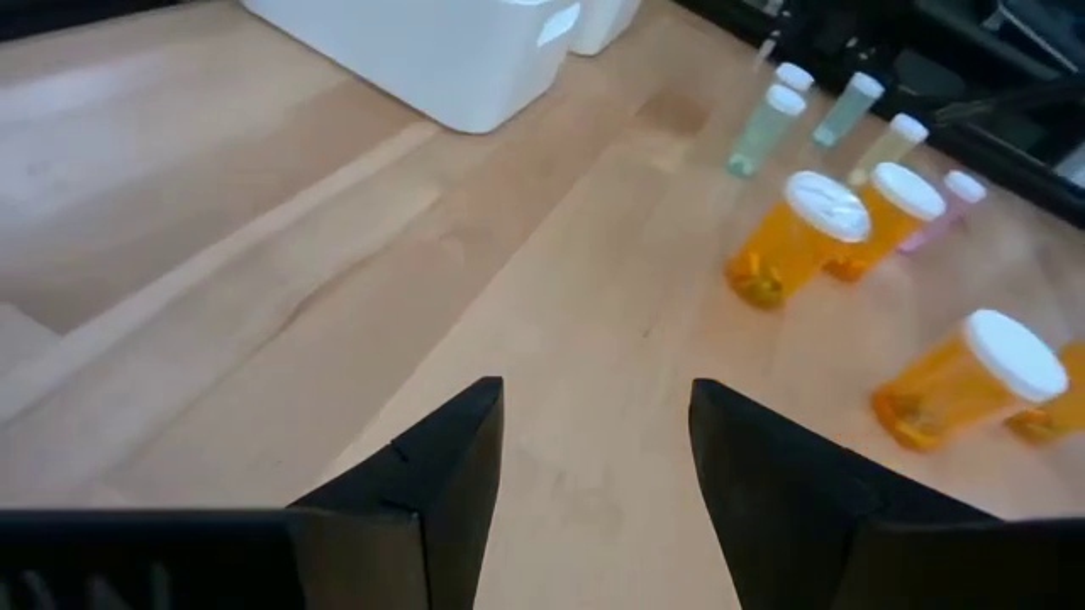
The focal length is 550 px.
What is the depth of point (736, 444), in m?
0.08
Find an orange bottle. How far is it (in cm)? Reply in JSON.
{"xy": [992, 370], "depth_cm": 22.8}
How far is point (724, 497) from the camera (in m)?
0.09
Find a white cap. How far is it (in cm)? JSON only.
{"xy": [823, 200], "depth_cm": 26.6}
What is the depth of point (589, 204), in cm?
31.2
